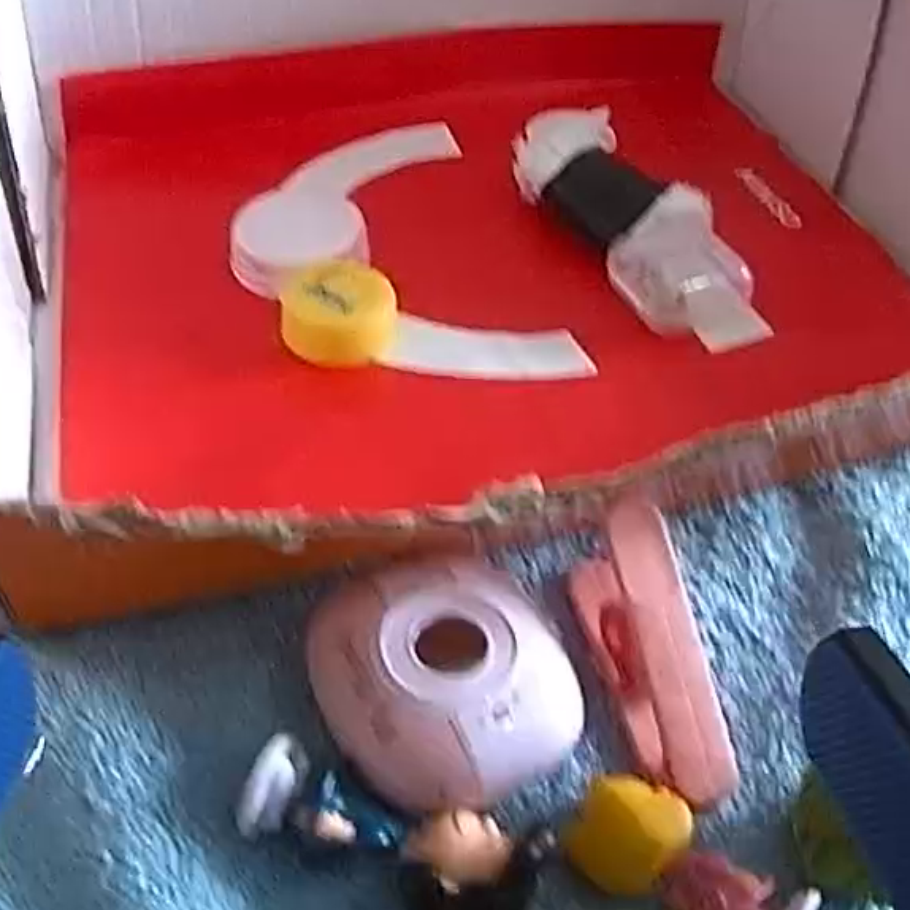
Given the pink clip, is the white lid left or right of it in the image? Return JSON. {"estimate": "left"}
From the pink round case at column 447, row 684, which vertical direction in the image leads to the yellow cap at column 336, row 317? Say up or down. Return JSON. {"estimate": "up"}
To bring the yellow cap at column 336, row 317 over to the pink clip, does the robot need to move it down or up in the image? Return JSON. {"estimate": "down"}
